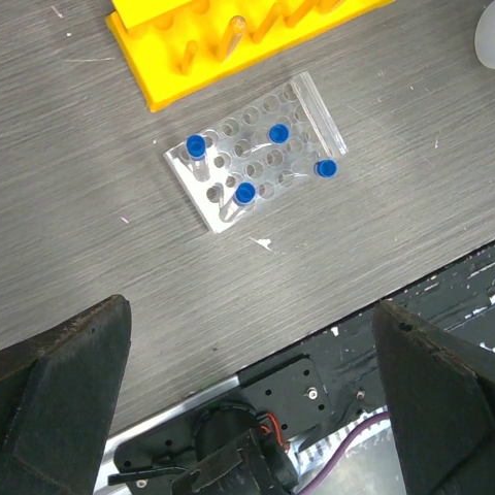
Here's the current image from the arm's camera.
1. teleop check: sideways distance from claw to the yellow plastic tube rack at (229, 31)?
1.6 centimetres left
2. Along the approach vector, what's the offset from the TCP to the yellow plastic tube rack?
21.9 centimetres
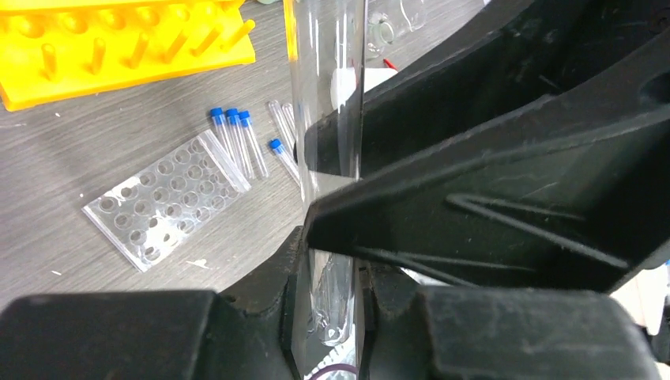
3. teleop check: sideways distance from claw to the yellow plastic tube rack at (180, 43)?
13.6 centimetres left
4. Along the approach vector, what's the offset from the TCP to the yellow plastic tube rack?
21.5 centimetres
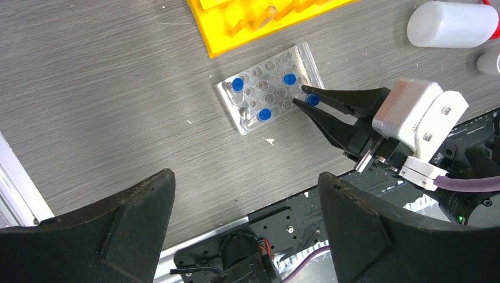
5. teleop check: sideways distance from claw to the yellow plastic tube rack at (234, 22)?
1.6 centimetres left
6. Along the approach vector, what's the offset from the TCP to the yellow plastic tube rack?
24.6 centimetres
